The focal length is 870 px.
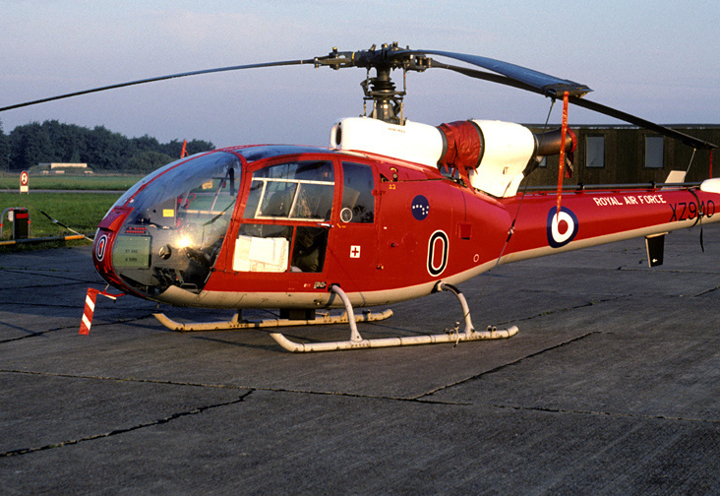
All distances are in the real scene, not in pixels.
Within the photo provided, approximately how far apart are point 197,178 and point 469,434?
4.18m

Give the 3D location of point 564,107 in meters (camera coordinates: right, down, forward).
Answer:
(1.97, -1.35, 8.27)

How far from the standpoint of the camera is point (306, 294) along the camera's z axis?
9.47 meters

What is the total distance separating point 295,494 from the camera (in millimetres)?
5042

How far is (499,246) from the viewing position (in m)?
10.9

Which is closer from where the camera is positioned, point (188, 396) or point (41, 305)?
point (188, 396)

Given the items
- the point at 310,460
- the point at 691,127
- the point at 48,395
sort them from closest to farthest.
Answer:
the point at 310,460, the point at 48,395, the point at 691,127

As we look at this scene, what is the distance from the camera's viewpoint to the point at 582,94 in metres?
7.77

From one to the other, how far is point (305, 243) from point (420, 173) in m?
1.77

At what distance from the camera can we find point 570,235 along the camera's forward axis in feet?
37.4

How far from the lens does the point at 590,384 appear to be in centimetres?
786

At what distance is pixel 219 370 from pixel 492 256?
158 inches

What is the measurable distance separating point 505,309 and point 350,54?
456 cm

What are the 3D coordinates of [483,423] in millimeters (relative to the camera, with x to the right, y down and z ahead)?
(936, 1329, 6567)

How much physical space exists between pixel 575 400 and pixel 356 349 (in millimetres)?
2830

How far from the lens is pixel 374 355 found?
29.9 ft

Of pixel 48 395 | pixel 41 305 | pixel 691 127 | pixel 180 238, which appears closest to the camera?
pixel 48 395

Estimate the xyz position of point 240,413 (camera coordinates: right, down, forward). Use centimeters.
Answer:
(-94, 130, 685)

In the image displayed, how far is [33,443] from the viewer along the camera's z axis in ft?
19.8

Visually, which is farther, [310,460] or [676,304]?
[676,304]

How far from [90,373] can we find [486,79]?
4984 mm

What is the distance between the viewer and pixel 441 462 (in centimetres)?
564

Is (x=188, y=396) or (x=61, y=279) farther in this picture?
(x=61, y=279)
